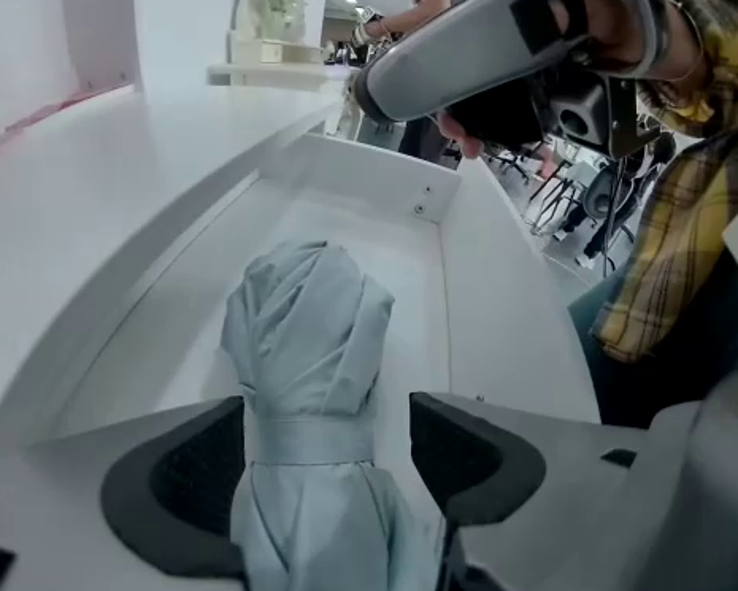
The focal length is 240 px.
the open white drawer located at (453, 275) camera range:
26.0 centimeters
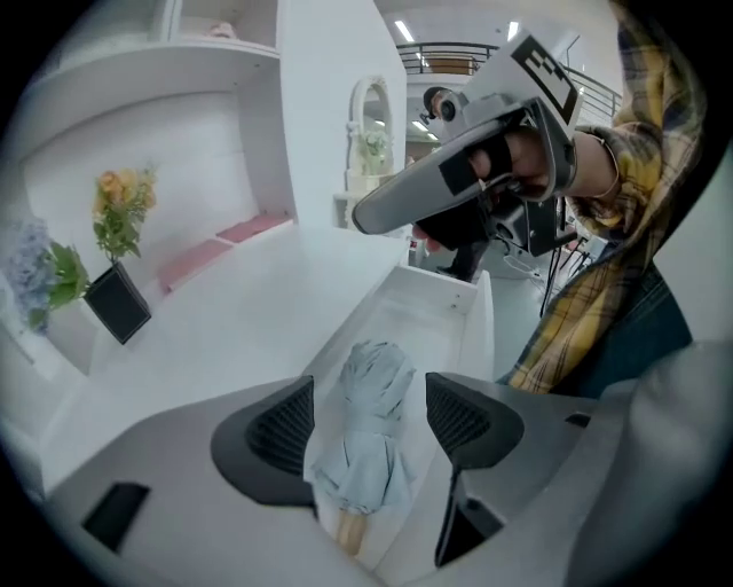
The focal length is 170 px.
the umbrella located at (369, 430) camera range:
16.1 centimeters
